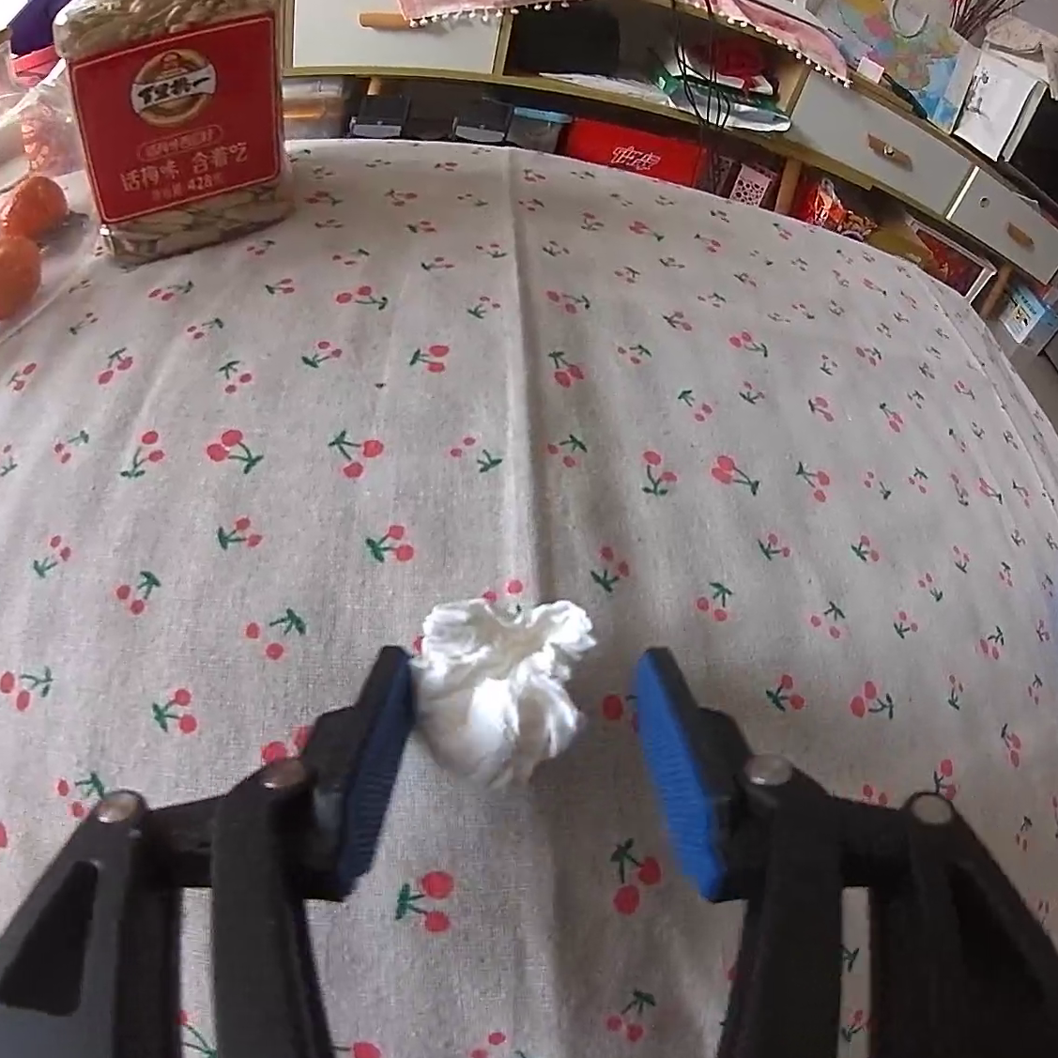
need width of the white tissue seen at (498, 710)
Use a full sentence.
Width-wise, the white tissue seen at (498, 710) comes in at 1.2 inches.
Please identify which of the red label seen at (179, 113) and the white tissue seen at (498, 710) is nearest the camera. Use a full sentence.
Measured from the camera, the closer of the red label seen at (179, 113) and the white tissue seen at (498, 710) is the white tissue.
